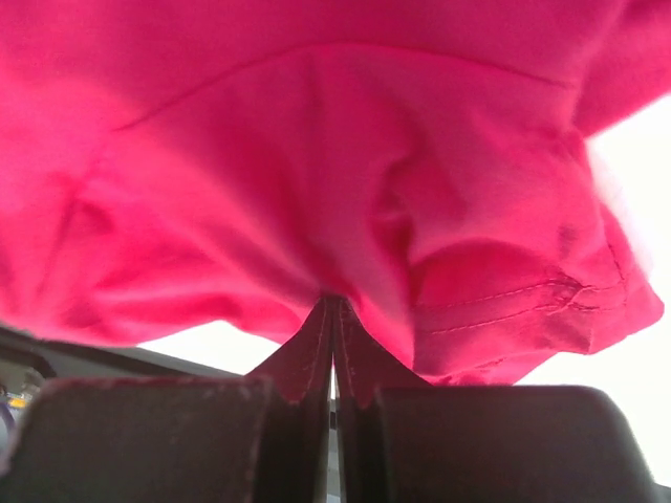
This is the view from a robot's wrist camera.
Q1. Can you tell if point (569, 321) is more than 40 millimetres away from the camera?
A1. Yes.

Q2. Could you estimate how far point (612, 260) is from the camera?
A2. 97 millimetres.

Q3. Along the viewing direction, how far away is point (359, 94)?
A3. 93 millimetres.

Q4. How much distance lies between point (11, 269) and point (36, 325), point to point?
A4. 21 millimetres.

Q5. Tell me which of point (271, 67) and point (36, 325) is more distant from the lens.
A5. Point (36, 325).

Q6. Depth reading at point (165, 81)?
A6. 99 millimetres.

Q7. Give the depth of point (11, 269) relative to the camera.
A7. 130 millimetres.

